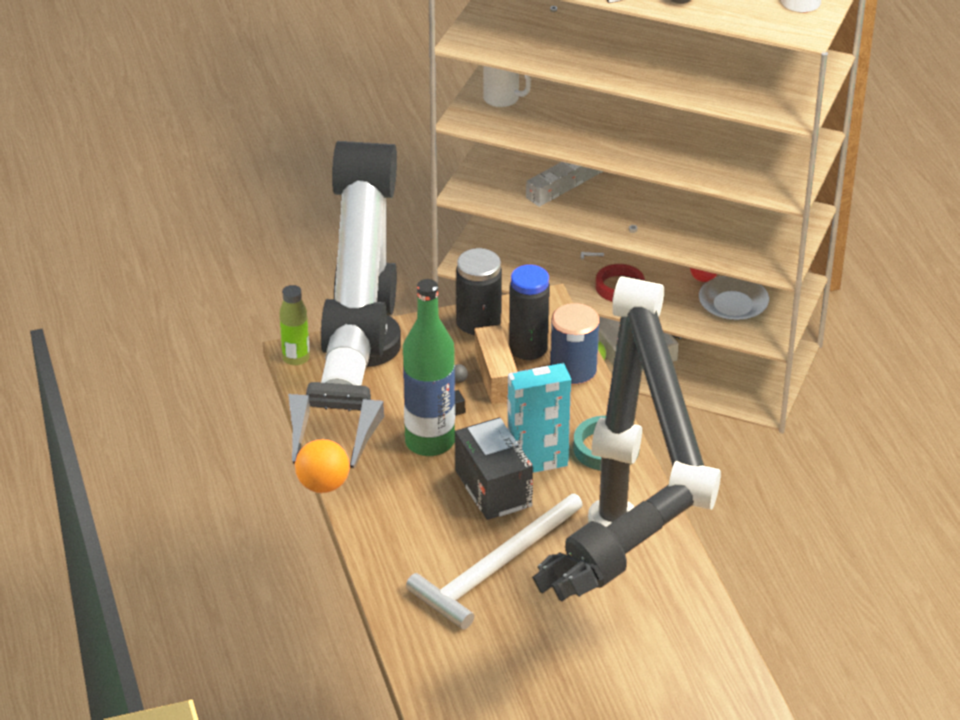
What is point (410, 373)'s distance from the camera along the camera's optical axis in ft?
11.575

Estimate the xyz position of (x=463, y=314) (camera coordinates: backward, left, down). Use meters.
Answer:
(-3.812, 0.026, -0.072)

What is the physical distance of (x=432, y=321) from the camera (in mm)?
3481

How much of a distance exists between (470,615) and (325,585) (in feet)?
4.266

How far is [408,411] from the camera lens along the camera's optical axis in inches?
141.08

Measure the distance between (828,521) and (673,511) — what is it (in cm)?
164.6

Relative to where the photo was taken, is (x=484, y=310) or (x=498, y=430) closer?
(x=498, y=430)

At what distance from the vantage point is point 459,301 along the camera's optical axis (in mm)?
3804

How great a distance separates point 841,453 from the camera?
4.897 m

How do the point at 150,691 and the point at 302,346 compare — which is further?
the point at 150,691

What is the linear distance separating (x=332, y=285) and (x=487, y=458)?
186.4 centimetres

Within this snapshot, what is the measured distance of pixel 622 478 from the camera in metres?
3.412

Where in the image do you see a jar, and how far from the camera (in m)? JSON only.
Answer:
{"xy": [529, 312], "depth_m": 3.720}

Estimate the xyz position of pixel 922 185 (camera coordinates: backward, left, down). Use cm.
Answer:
(-559.3, -103.0, -40.6)

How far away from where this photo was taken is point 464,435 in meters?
3.538

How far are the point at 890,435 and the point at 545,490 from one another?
1563mm

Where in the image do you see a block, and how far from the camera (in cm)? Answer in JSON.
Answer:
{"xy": [494, 362], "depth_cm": 370.4}

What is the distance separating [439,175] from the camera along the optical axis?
5.619 meters

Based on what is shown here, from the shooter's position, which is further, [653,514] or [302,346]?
[302,346]
